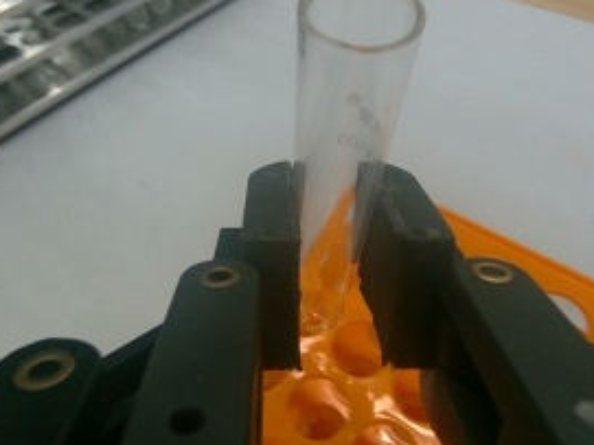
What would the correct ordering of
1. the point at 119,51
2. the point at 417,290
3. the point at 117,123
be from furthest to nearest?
1. the point at 119,51
2. the point at 117,123
3. the point at 417,290

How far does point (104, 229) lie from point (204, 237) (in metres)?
0.056

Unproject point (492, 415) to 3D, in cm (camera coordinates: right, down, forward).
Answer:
(2.8, 2.8, 6.9)

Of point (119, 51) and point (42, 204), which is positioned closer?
point (42, 204)

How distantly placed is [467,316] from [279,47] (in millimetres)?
305

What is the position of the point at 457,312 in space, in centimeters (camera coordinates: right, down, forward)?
(2.4, 1.4, 7.3)

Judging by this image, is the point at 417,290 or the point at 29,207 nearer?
the point at 417,290

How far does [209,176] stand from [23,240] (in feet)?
0.338

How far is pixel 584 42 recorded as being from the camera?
314mm

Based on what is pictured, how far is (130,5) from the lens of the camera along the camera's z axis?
12.33 inches

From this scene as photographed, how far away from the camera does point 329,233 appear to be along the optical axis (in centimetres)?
8.7

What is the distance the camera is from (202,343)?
6.1 cm

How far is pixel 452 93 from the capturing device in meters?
0.294

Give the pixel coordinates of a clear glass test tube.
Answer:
[353, 110]

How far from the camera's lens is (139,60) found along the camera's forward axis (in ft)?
1.113

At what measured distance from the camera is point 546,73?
299mm

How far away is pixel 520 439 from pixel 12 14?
313mm

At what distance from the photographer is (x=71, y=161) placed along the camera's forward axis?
0.928ft
